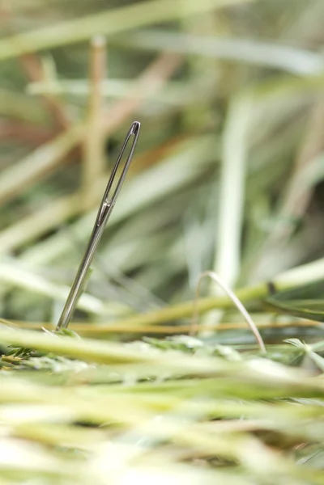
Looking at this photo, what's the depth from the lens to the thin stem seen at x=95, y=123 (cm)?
17.1 centimeters
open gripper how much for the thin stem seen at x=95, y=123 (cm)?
0.3 centimeters
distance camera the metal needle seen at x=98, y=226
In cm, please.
11.2 centimeters
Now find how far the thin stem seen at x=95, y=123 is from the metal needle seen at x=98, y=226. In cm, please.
6.4 centimeters
